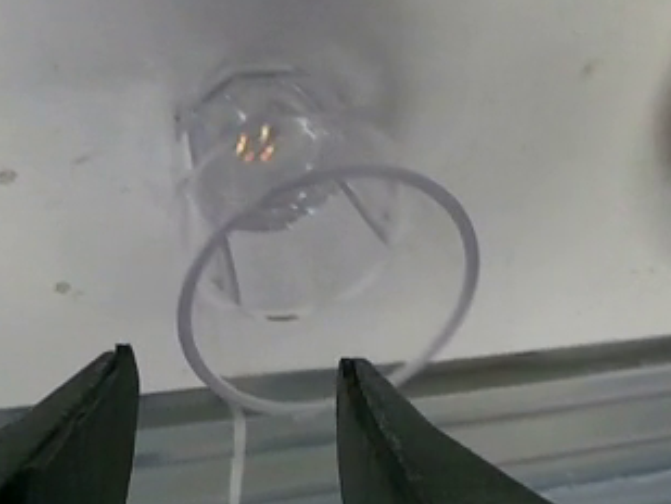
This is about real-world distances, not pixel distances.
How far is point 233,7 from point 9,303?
0.10 meters

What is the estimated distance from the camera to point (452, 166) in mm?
255

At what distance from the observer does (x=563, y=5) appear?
0.768 ft

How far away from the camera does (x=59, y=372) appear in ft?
0.84

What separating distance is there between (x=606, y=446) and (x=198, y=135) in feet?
0.77

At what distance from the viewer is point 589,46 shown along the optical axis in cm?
24.5

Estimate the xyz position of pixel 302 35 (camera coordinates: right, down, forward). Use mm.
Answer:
(-8, -54, 215)

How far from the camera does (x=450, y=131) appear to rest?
24.7 centimetres

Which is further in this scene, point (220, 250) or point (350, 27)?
point (220, 250)

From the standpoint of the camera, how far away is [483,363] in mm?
313

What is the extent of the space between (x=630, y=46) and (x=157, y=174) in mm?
139

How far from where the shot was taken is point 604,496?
0.39 metres

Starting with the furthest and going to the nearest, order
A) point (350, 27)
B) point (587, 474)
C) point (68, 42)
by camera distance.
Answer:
1. point (587, 474)
2. point (350, 27)
3. point (68, 42)

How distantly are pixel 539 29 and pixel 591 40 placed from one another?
0.02 meters

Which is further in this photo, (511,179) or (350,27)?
(511,179)

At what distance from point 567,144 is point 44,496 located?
21.1 cm

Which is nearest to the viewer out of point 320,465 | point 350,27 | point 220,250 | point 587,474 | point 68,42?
point 68,42

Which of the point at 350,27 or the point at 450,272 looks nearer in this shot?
the point at 350,27

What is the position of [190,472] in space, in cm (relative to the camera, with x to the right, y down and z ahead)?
(-5.2, 7.8, 29.7)

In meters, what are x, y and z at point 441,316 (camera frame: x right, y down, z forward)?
(0.035, 0.022, 0.291)

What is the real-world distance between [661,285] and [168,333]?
179 millimetres

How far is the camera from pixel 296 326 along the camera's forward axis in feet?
0.90

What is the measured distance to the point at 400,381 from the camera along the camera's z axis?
305 millimetres
